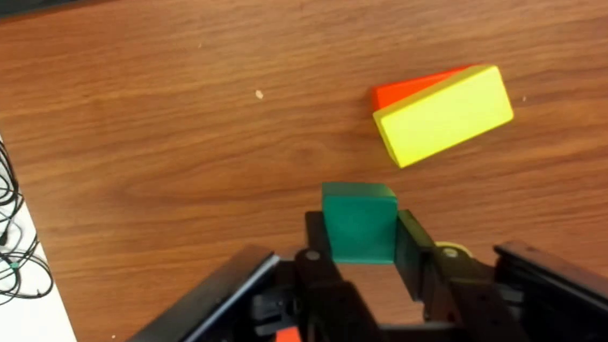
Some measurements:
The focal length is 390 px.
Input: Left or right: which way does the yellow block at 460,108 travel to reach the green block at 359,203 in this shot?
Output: Left
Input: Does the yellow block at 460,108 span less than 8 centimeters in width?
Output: Yep
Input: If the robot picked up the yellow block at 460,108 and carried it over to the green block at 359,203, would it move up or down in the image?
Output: Down
